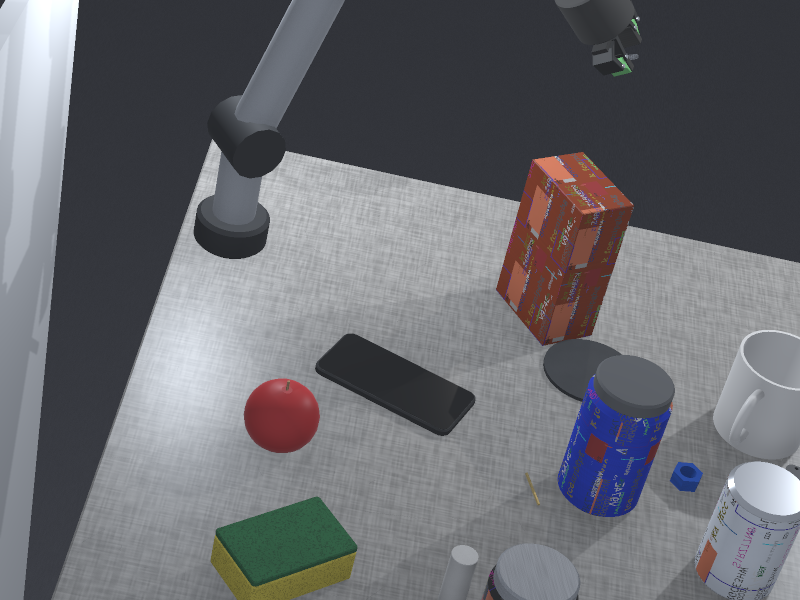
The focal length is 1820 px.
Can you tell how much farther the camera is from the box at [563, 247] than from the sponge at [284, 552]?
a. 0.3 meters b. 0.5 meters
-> a.
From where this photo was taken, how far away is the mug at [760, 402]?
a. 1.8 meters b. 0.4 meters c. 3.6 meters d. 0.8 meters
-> a.
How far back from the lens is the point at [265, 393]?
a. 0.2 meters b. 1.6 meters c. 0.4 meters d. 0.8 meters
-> b.
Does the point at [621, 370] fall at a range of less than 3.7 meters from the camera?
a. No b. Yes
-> b.
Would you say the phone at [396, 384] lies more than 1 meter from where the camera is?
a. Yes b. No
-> a.
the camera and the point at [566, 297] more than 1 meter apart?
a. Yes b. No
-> a.
